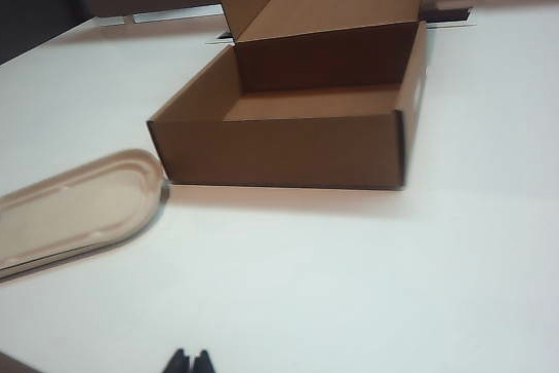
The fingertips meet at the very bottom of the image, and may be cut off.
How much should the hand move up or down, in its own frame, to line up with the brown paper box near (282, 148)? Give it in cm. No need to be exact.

8 cm down.

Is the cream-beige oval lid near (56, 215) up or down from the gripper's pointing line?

Down.

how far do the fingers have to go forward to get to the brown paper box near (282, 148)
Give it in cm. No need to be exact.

Approx. 25 cm.

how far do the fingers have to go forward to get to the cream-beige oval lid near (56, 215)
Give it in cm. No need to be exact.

Approx. 27 cm.

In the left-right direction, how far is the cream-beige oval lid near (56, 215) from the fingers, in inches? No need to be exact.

6 in to the left.

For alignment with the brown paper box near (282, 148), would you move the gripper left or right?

Right.

